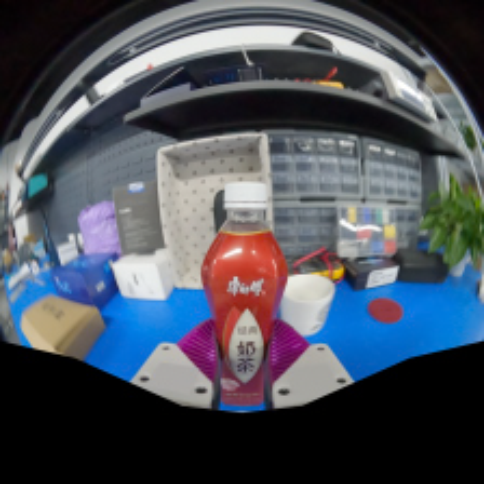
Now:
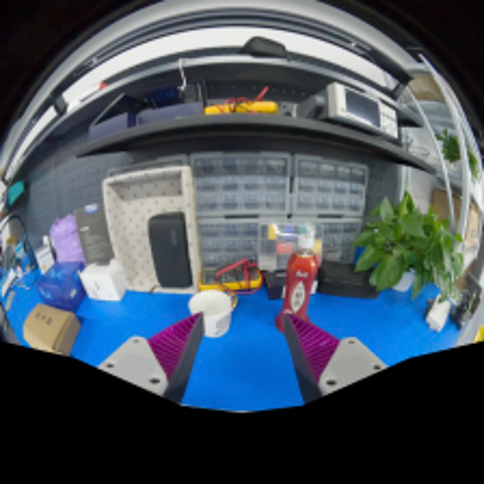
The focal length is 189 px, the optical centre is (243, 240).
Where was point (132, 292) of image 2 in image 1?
[183, 290]
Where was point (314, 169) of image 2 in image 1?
[379, 153]
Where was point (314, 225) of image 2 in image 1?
[387, 209]
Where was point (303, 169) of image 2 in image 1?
[370, 152]
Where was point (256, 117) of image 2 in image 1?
[330, 90]
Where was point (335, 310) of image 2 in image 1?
[417, 295]
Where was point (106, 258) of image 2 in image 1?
[150, 248]
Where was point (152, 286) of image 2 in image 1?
hidden
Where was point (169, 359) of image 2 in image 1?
on the gripper
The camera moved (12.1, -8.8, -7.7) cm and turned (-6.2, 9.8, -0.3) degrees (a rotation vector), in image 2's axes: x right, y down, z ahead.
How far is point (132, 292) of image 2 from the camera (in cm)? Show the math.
Match in image 1: (183, 290)
Lens distortion: too large to triangulate
Estimated depth ≈ 51.8 cm
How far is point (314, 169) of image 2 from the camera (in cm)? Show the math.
Match in image 1: (379, 153)
Lens distortion: too large to triangulate
Estimated depth ≈ 50.4 cm
